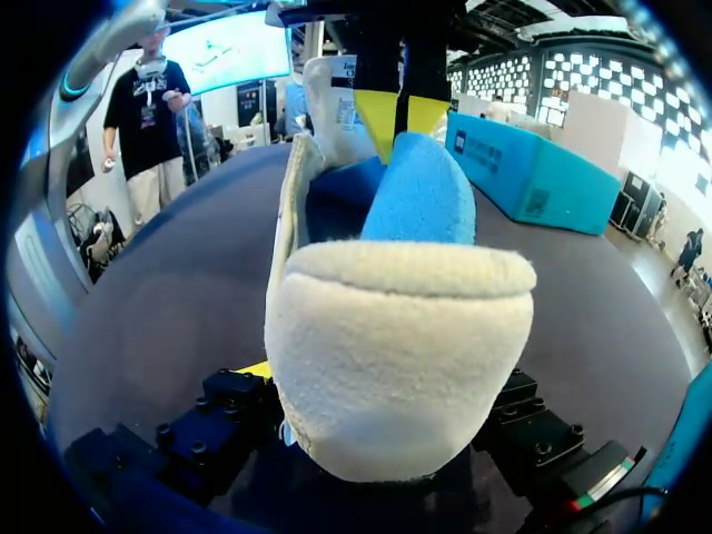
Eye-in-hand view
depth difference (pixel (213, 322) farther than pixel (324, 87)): 2.9 cm
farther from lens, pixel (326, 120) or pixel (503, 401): Pixel (326, 120)
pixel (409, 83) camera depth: 7.9 cm
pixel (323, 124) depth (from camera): 14.1 cm
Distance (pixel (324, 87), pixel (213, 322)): 19.5 cm
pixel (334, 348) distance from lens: 4.4 cm
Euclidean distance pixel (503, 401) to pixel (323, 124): 18.9 cm
